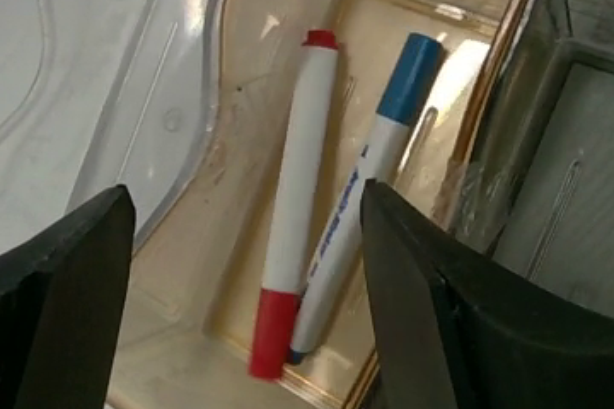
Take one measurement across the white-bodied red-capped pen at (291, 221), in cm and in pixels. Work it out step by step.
Actual span: about 12.5 cm
Edge pixels: (267, 379), (321, 30)
Span in the image = sqrt((321 - 267)^2 + (379 - 30)^2) = 353 px
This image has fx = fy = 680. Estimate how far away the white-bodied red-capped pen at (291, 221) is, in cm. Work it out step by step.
Depth = focal length * actual span / span in the image = 680 * 12.5 / 353 = 24.1 cm
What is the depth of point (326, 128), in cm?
24.0
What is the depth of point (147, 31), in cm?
28.9
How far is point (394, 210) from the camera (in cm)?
12.6
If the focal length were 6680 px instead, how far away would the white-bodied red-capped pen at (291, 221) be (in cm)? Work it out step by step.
Depth = focal length * actual span / span in the image = 6680 * 12.5 / 353 = 236.5 cm
